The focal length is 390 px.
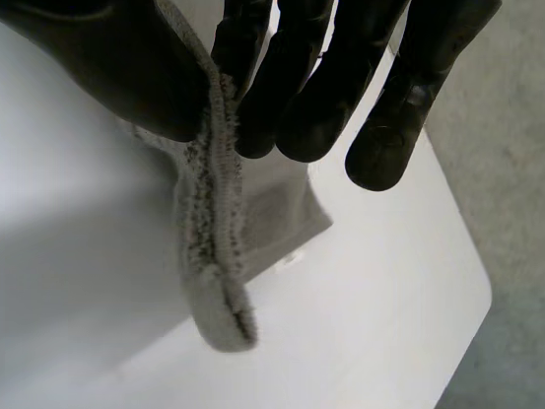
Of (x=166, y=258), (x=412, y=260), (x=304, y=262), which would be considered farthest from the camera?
(x=412, y=260)

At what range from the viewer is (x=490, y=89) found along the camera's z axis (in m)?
0.635

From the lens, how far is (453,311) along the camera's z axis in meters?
0.596

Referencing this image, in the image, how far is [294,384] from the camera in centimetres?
35.8

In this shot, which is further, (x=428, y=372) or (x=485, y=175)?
(x=485, y=175)

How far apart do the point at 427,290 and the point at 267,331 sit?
0.991 ft

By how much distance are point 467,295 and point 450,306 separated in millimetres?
71

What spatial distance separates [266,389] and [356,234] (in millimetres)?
216

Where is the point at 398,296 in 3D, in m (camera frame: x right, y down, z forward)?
(0.159, 0.116, 0.503)

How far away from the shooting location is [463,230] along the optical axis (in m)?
0.705

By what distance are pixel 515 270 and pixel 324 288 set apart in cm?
45.9

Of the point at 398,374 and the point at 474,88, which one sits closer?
the point at 398,374

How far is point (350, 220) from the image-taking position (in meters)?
0.478

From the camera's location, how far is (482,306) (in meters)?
0.672

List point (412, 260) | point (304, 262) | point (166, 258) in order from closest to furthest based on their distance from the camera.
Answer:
point (166, 258) < point (304, 262) < point (412, 260)

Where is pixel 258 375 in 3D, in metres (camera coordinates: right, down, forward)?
(-0.012, 0.146, 0.334)

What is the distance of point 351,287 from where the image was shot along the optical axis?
44.4 cm

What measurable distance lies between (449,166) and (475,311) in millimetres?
252

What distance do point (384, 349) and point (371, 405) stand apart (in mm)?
64

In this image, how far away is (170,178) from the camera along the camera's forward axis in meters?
0.318

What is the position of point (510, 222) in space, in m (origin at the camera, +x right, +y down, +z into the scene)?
(0.401, 0.030, 0.674)

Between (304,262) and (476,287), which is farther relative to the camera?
(476,287)

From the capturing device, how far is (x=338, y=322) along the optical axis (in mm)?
416
